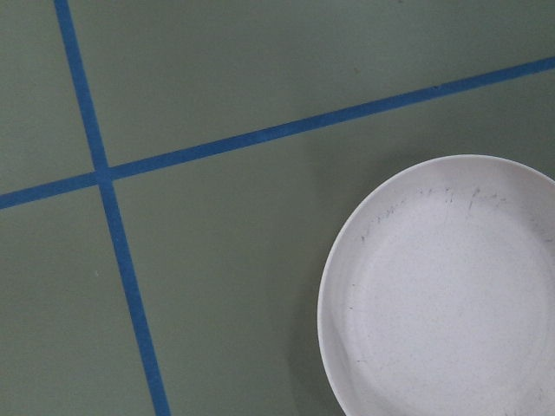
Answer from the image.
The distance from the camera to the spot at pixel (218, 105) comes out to 12.0in.
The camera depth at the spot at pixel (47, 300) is 11.1in.
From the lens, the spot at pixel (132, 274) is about 11.4in away.
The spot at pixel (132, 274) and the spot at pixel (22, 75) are 6.6in apart.
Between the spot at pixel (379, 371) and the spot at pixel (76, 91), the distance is 11.8in.
